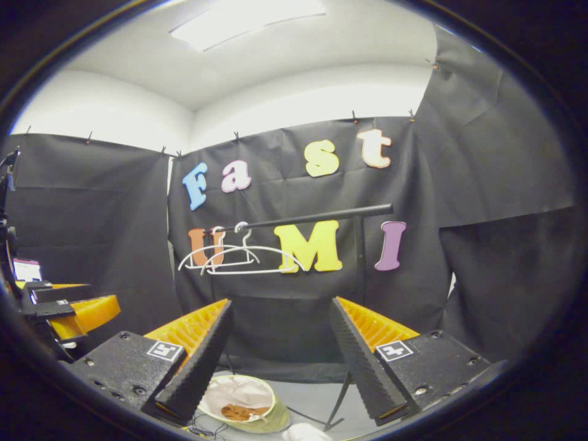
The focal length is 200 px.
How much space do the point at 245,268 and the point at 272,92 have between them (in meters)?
1.970

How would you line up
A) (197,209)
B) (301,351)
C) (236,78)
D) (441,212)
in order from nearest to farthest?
(441,212)
(301,351)
(197,209)
(236,78)

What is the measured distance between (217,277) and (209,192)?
24.55 inches

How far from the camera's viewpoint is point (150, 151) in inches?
43.26

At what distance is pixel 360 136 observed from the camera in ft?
3.509

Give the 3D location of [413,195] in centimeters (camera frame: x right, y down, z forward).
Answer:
(67.5, -16.4, 95.1)

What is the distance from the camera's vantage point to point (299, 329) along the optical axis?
980 mm

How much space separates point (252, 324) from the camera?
3.334ft

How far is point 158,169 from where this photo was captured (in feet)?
3.806

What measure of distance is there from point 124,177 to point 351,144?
59.54 inches

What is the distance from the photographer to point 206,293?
1086 mm

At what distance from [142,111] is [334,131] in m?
2.088

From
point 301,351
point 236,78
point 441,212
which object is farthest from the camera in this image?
point 236,78

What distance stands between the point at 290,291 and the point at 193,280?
0.647 m

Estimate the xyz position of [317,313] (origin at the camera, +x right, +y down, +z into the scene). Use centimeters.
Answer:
(13.9, 58.6, 97.5)

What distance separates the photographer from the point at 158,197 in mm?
1154

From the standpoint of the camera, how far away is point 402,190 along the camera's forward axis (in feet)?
3.150

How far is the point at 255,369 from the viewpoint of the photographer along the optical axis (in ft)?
3.062

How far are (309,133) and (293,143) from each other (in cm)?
12.9

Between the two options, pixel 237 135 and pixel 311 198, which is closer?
pixel 311 198

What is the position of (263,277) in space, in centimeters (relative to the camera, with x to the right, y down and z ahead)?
(-16.6, 36.2, 104.4)

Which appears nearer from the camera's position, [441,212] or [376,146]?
[441,212]

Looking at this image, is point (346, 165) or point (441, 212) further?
point (346, 165)
